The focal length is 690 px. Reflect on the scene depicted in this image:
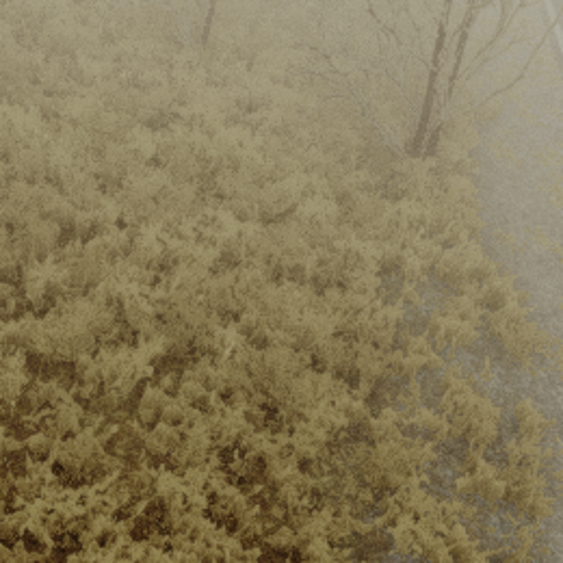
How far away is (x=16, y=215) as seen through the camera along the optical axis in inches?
291

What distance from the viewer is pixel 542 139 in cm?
1243

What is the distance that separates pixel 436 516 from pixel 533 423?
2037mm

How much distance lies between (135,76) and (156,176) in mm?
2850

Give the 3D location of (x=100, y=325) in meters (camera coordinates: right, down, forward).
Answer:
(-1.78, 0.43, 6.93)

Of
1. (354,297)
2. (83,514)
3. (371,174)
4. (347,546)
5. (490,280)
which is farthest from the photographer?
(371,174)

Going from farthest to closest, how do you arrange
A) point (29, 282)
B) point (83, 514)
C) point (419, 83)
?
point (419, 83)
point (29, 282)
point (83, 514)

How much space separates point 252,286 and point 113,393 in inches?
74.8

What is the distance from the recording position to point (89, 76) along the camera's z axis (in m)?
9.97

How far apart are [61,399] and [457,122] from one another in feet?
24.6

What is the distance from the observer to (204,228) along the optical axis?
873cm

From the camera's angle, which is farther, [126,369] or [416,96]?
[416,96]

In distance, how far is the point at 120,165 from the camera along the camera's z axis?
8.75 m

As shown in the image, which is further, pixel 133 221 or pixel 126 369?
pixel 133 221

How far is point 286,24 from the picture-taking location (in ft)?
42.3

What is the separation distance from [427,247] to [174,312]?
3616 millimetres

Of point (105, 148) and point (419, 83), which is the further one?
point (419, 83)

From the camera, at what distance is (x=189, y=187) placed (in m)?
8.28

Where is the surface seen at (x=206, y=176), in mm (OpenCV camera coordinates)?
(-982, -1417, 9236)

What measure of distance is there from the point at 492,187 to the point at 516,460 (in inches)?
214

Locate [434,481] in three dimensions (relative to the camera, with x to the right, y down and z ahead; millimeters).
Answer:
(1523, 1972, 6872)

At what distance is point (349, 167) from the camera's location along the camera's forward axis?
10170mm

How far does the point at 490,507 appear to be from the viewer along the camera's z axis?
22.4 ft
